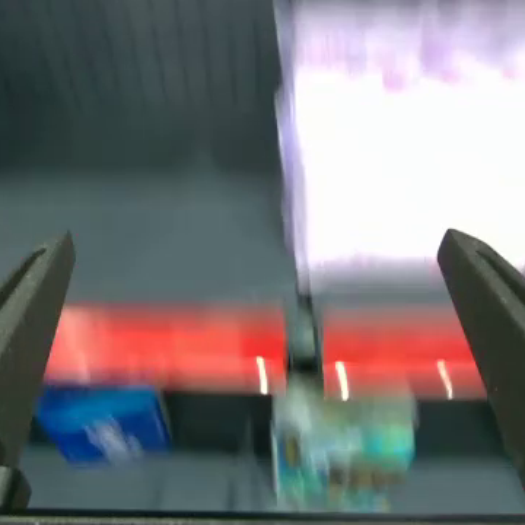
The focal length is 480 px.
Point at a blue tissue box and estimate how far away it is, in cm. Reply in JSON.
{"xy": [104, 423], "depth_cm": 60.4}
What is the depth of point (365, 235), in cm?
27.2
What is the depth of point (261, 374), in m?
0.304
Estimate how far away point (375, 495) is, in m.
0.553
